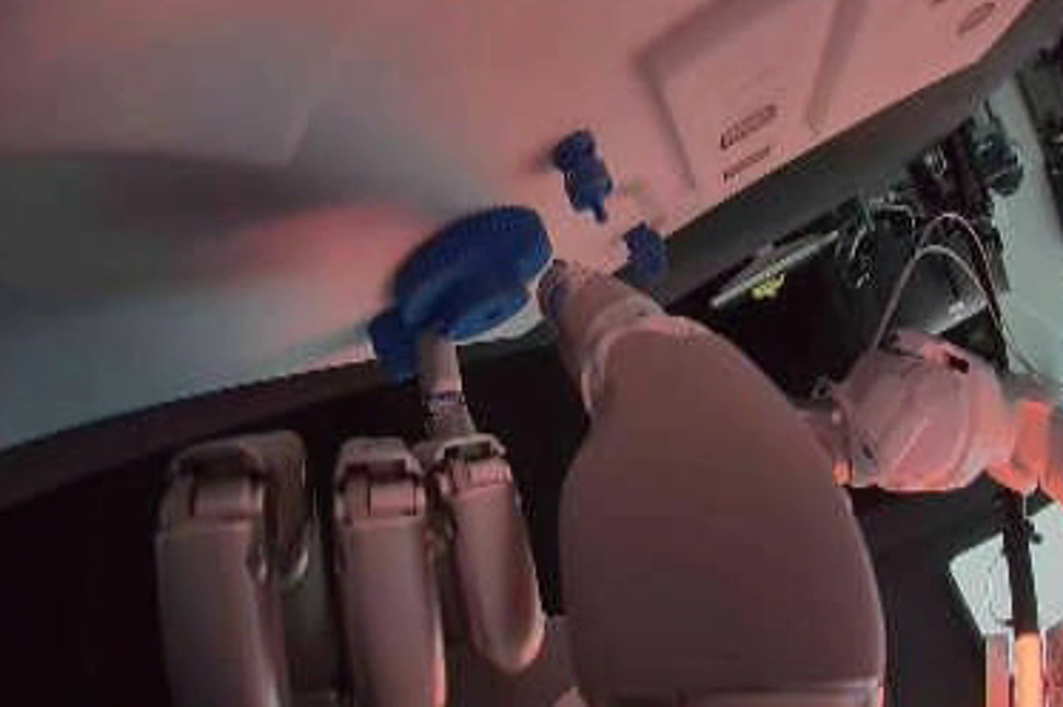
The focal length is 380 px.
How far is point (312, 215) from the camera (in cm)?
7.6
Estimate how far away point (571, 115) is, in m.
0.091
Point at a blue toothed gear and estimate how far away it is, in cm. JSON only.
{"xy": [471, 275], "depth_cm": 12.2}
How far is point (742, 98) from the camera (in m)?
0.100
